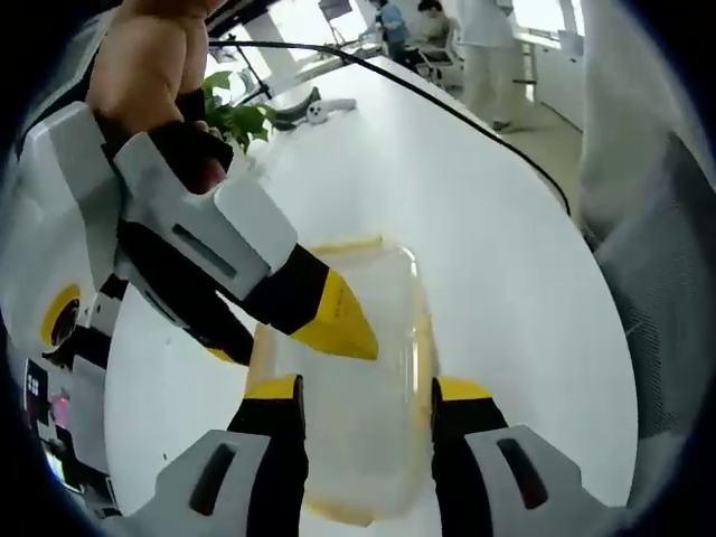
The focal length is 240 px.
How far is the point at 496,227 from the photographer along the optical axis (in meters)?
0.216

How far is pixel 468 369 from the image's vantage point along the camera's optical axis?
0.161m

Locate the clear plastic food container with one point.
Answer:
(358, 380)

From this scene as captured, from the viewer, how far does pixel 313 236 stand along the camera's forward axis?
29.4cm

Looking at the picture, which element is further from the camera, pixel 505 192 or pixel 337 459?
pixel 505 192

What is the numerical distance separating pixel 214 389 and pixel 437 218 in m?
0.334

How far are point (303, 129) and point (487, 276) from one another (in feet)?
1.916

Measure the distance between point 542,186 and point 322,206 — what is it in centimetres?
29.7

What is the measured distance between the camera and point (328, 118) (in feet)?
1.748

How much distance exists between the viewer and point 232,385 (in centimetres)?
21.8

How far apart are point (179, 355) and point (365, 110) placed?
639 millimetres

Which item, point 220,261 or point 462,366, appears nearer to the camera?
point 220,261

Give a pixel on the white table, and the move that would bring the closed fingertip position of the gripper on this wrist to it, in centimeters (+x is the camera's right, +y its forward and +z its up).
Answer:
(470, 201), offset (12.4, 11.9, 12.7)

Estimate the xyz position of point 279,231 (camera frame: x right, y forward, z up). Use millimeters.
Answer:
(-24, 64, 11)

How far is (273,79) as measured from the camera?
122.57 inches

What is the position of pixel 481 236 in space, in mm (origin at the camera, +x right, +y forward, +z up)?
(118, 216, 33)

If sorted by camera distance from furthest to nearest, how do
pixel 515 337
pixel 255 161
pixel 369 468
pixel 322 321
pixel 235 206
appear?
1. pixel 255 161
2. pixel 515 337
3. pixel 369 468
4. pixel 322 321
5. pixel 235 206

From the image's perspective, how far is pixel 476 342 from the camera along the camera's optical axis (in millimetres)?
169

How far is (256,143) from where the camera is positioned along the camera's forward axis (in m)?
0.634
